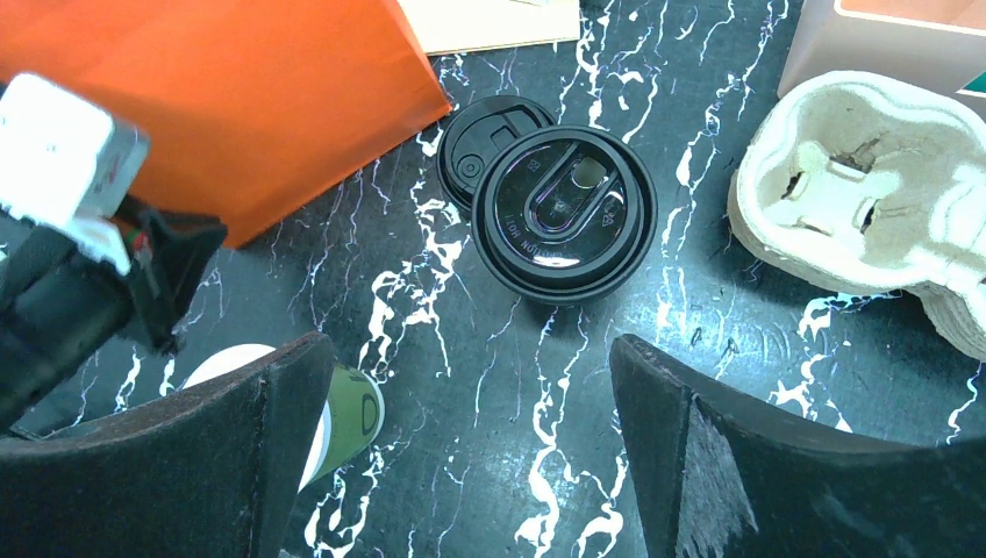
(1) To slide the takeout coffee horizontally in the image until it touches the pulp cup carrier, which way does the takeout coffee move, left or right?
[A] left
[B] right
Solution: B
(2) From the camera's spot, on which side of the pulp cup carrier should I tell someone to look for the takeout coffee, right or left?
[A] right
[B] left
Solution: B
